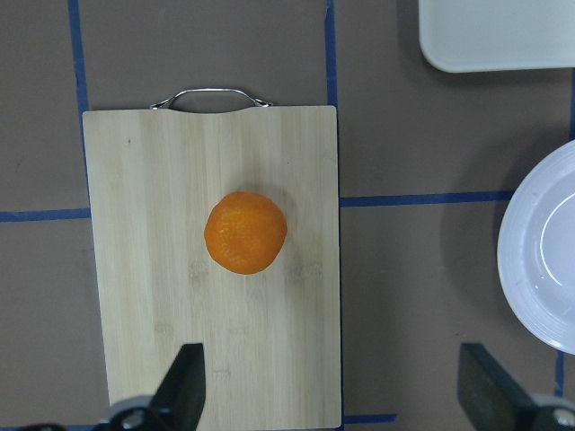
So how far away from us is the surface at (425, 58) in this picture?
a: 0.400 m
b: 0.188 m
a
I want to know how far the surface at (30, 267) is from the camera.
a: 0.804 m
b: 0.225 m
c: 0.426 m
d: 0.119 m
c
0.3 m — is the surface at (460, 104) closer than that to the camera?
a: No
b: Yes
a
